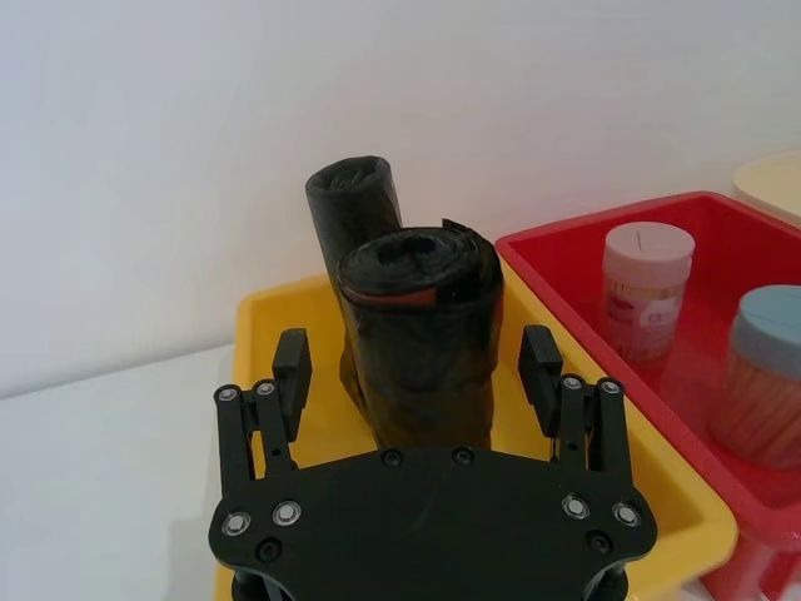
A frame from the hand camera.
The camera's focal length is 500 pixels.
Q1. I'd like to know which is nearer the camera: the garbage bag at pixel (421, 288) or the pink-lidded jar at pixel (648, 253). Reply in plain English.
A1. It looks like the garbage bag is nearer.

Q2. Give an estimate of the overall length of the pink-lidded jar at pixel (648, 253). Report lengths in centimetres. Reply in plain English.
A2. 9cm, roughly.

